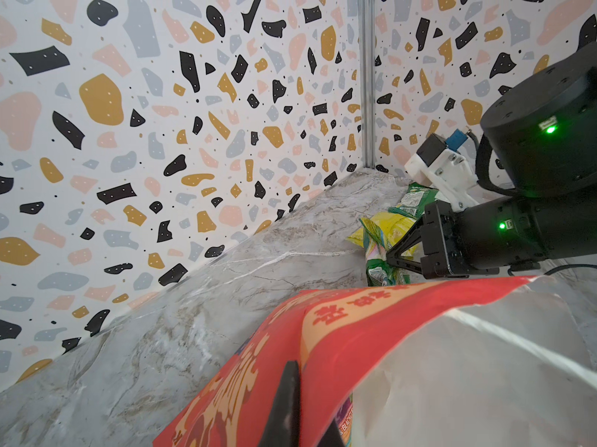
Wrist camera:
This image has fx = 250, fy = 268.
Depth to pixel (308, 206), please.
approximately 67.1 centimeters

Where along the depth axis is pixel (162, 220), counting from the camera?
approximately 51.0 centimeters

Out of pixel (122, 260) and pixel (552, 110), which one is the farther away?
pixel (122, 260)

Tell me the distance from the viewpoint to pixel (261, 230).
approximately 63.7 centimeters

